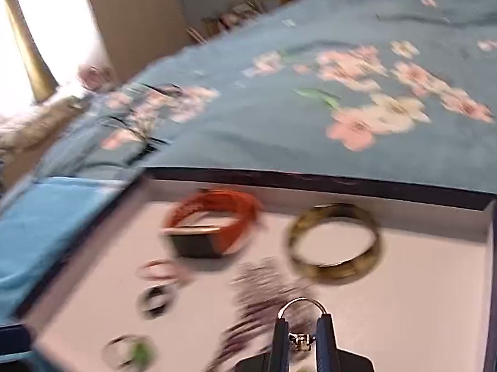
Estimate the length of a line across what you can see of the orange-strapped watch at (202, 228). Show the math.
Physical size ≈ 6.5 cm
Edge pixels: (177, 255), (238, 191)
Size in pixels = √((238 − 177)² + (255 − 191)²) = 88 px
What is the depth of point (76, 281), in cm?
25.8
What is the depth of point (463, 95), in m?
0.549
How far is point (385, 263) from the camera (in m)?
0.214
